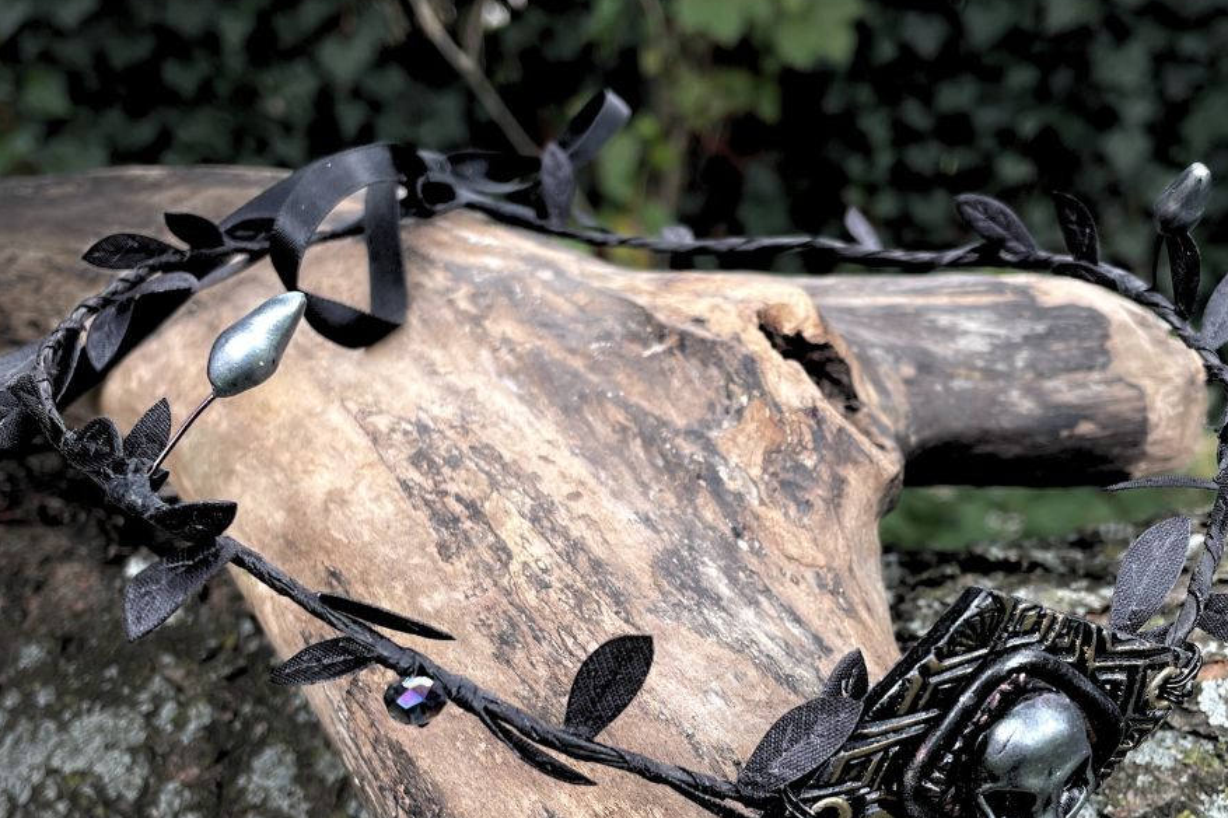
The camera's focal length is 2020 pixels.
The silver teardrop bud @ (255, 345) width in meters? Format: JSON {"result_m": 0.008}
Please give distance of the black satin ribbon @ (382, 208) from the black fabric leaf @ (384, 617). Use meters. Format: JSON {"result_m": 0.096}
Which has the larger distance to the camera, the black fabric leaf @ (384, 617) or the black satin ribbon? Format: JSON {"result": "black satin ribbon"}
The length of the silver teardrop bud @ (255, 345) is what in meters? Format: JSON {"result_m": 0.018}
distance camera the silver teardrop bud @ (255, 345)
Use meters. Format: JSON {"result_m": 0.279}
